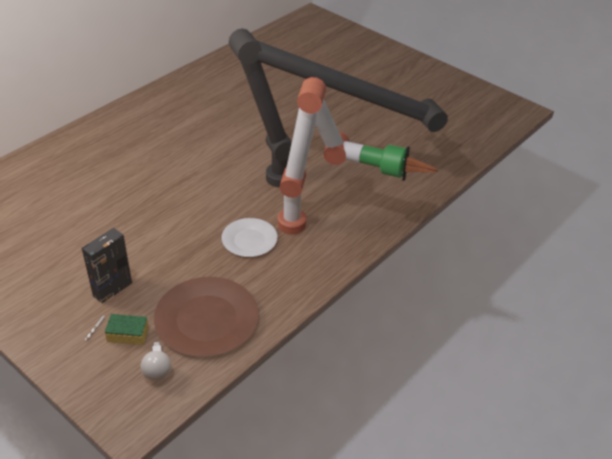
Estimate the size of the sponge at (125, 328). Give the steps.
Physical size ~ 9.3 cm
Opposite edges: (106, 327), (146, 331)
Size in the image = sqrt((146 - 106)**2 + (331 - 327)**2) = 40 px
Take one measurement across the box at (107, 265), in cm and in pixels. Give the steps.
Physical size ~ 10.0 cm
Opposite edges: (87, 270), (127, 261)
Size in the image = sqrt((127 - 87)**2 + (270 - 261)**2) = 41 px
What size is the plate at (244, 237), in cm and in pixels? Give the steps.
Physical size ~ 14.4 cm
Opposite edges: (222, 237), (276, 237)
Size in the image = 276 - 222 = 54 px
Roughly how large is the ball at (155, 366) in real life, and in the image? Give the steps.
Physical size ~ 6.4 cm
Opposite edges: (155, 351), (155, 381)
Size in the image = 381 - 351 = 30 px
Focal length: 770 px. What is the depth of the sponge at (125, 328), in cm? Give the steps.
Distance = focal length * physical size / size in the image = 770 * 9.3 / 40 = 179.0 cm
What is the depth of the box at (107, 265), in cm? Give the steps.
Distance = focal length * physical size / size in the image = 770 * 10.0 / 41 = 187.8 cm
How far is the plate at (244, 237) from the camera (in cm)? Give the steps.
Distance = focal length * physical size / size in the image = 770 * 14.4 / 54 = 205.3 cm
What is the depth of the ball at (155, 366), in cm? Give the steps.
Distance = focal length * physical size / size in the image = 770 * 6.4 / 30 = 164.3 cm
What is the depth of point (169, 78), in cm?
263.1
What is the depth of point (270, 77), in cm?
265.5
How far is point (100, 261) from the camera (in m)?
1.807
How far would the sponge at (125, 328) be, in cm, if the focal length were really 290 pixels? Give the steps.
Distance = focal length * physical size / size in the image = 290 * 9.3 / 40 = 67.4 cm
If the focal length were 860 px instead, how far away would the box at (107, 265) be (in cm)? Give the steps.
Distance = focal length * physical size / size in the image = 860 * 10.0 / 41 = 209.8 cm
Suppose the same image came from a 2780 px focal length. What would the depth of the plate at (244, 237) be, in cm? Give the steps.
Distance = focal length * physical size / size in the image = 2780 * 14.4 / 54 = 741.3 cm
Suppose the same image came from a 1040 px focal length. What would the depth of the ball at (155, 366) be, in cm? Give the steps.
Distance = focal length * physical size / size in the image = 1040 * 6.4 / 30 = 221.9 cm
